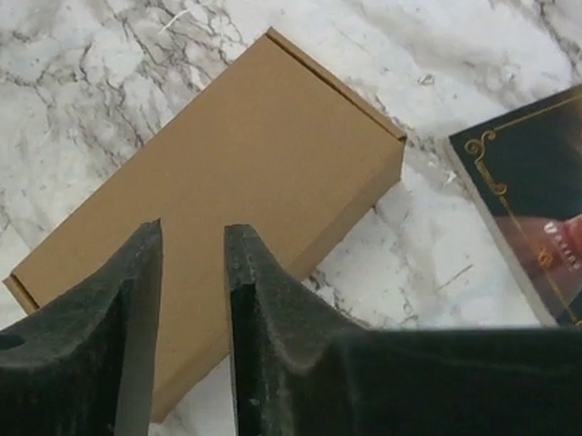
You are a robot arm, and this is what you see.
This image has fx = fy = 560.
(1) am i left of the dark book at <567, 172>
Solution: Yes
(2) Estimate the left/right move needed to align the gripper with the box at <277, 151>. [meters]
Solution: Right 0.036 m
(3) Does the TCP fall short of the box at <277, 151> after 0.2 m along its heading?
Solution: No
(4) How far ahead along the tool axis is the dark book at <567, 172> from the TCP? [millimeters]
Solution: About 90 mm
